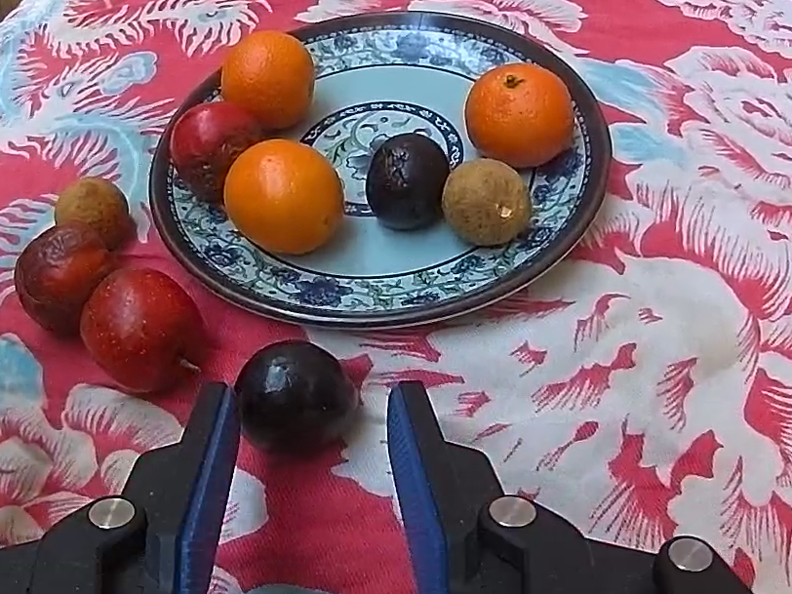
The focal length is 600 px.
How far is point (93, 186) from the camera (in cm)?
18.4
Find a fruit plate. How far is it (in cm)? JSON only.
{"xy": [388, 71], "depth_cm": 22.7}
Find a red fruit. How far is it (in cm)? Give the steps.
Position in the image: (144, 327)
Opposite edges: (99, 284), (187, 375)
Size in pixels = sqrt((187 - 99)^2 + (375 - 284)^2) = 127 px
Actual size: about 3.2 cm
Distance = focal length * actual size / size in pixels = 600 * 3.2 / 127 = 15.1 cm
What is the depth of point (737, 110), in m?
0.19
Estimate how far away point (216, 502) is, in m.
0.09
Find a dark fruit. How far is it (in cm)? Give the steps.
Position in the image: (296, 397)
Opposite edges: (288, 340), (306, 454)
Size in pixels = sqrt((306 - 288)^2 + (454 - 340)^2) = 115 px
Actual size: about 2.6 cm
Distance = focal length * actual size / size in pixels = 600 * 2.6 / 115 = 13.6 cm
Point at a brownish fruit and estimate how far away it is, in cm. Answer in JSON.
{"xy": [62, 264], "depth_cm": 15.9}
